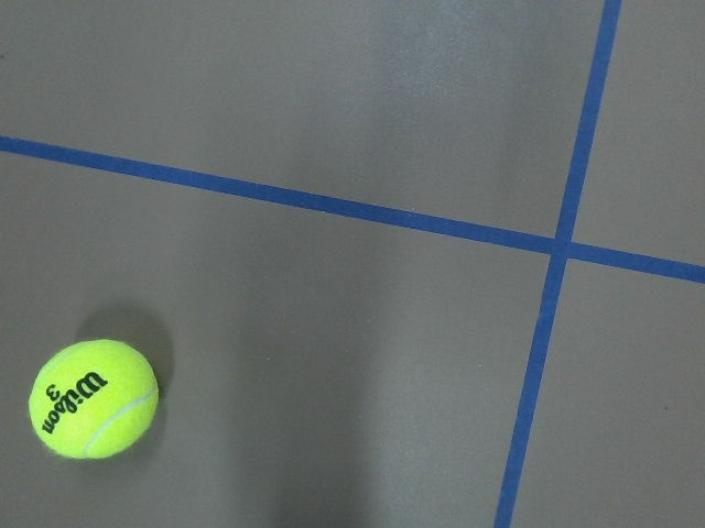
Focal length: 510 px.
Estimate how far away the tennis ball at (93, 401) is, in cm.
28.3
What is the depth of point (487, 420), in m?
0.32
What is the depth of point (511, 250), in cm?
31.6
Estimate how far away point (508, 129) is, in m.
0.31
